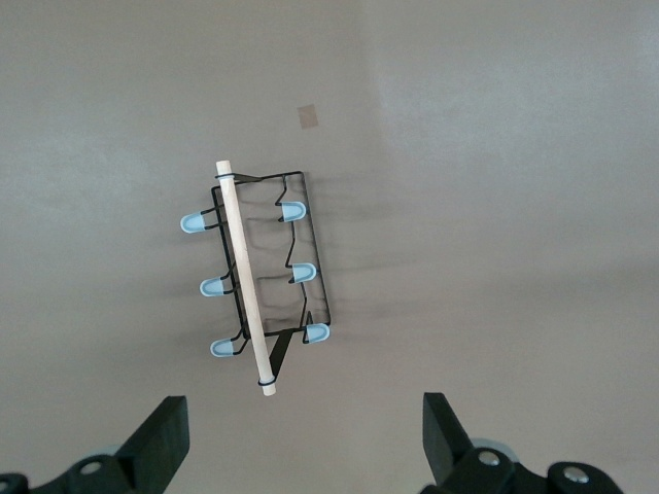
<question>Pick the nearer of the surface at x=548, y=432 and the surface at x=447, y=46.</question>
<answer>surface at x=447, y=46</answer>
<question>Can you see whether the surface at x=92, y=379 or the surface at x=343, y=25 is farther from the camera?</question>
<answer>surface at x=92, y=379</answer>
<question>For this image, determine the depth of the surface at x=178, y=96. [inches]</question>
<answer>21.6</answer>
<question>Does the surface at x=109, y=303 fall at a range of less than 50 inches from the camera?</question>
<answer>Yes.</answer>
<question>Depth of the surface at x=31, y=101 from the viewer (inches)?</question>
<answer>21.8</answer>
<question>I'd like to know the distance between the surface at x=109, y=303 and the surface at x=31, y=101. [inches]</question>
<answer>11.9</answer>
